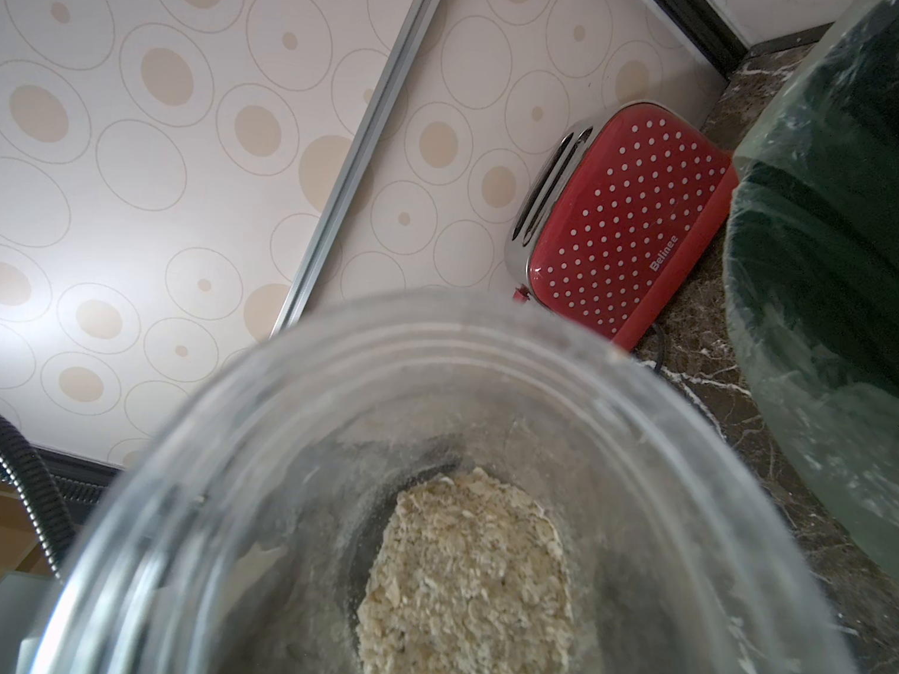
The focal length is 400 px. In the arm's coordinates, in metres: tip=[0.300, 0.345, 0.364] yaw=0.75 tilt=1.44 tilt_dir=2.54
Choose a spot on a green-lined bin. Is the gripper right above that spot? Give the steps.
Green-lined bin: pixel (866, 241)
Going straight down, the gripper lands at: (451, 574)
Offset right in the picture ≈ 0.120 m
Offset up in the picture ≈ 0.148 m
Picture right, in the arm's axes = (cos(yaw), sin(yaw)) = (cos(0.75), sin(0.75)) = (0.732, 0.682)
Picture up, in the arm's axes = (-sin(yaw), cos(yaw)) = (-0.682, 0.732)
Move = offset right * picture right + offset up * picture up = 0.120 * (0.732, 0.682) + 0.148 * (-0.682, 0.732) = (-0.013, 0.190) m
New position = tip + move = (0.300, 0.345) + (-0.013, 0.190) = (0.287, 0.535) m
Length of the move = sqrt((-0.013)^2 + 0.190^2) = 0.190 m
Lined up (within 0.02 m)? 0.190 >= 0.02, so no
